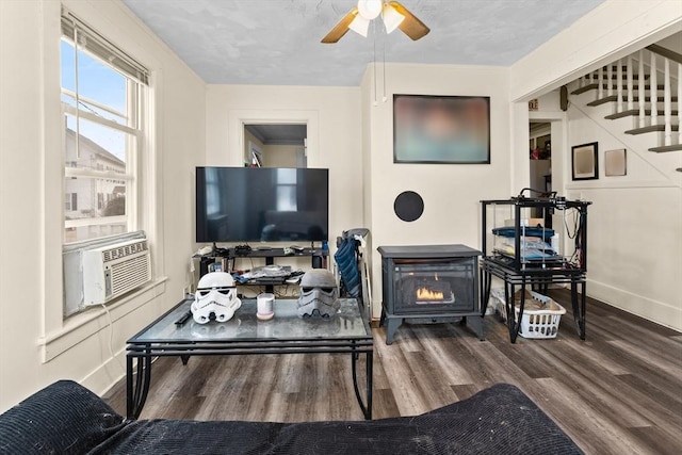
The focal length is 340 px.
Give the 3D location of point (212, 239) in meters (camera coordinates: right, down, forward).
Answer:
(-1.30, 0.12, 3.48)

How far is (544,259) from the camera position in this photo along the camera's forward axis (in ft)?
9.49

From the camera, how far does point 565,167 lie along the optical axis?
4.41 m

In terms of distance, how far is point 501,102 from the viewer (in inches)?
141

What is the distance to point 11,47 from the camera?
1.57 metres

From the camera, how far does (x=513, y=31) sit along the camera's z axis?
2.81m

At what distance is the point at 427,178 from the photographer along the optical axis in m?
3.52

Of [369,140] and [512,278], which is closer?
[512,278]

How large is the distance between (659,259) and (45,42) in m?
4.95

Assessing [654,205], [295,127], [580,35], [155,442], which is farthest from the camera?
[295,127]

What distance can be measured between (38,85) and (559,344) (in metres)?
3.88

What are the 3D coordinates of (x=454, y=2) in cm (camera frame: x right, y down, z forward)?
(79, -156, 238)

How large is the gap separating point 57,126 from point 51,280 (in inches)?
32.4

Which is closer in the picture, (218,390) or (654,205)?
(218,390)

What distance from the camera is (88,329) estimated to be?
208 cm

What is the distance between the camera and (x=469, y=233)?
360 centimetres

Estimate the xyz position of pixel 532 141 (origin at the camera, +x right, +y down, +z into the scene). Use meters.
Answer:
(3.50, -1.58, 6.29)

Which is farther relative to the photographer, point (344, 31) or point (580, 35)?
point (580, 35)

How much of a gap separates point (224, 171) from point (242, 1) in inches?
62.0

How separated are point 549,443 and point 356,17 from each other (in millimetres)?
2129

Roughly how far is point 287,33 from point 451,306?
2.66 metres

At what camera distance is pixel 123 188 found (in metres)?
2.60

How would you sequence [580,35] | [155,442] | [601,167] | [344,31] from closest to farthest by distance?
[155,442]
[344,31]
[580,35]
[601,167]
